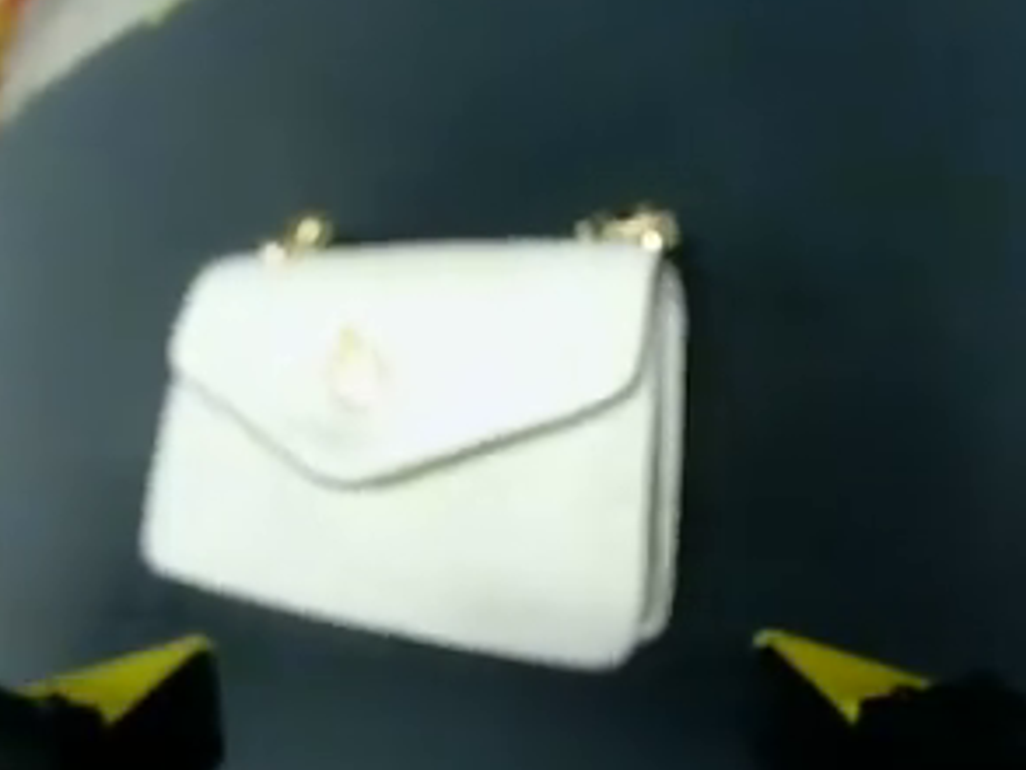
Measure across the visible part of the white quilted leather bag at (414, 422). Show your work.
Actual size ≈ 13.2 cm
Opposite edges: (406, 635), (422, 246)
Size in pixels = √((422 − 406)² + (635 − 246)²) = 389 px
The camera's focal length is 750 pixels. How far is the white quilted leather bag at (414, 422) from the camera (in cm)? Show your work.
Depth = focal length × actual size / size in pixels = 750 × 13.2 / 389 = 25.4 cm
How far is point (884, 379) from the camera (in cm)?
22.6
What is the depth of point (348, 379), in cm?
25.3
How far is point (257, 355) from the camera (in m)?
0.275
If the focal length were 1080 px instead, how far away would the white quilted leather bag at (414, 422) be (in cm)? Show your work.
Depth = focal length × actual size / size in pixels = 1080 × 13.2 / 389 = 36.6 cm
